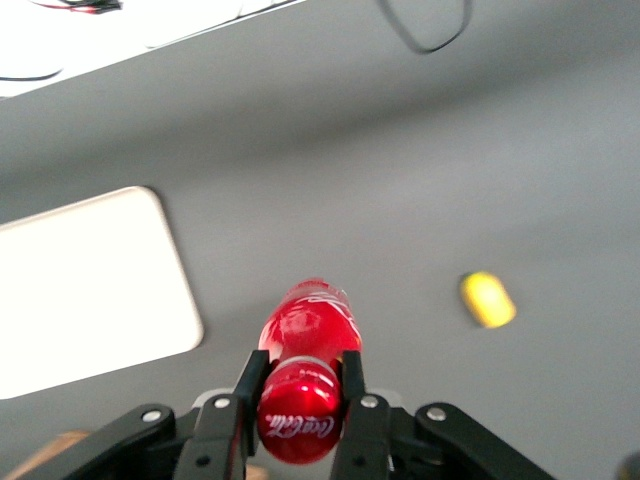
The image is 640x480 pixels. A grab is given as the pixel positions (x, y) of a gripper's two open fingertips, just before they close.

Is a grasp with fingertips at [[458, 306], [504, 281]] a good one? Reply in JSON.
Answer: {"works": true}

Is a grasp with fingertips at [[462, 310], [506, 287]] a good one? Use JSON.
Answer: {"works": true}

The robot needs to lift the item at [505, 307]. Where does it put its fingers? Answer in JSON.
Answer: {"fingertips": [[464, 307], [503, 287]]}

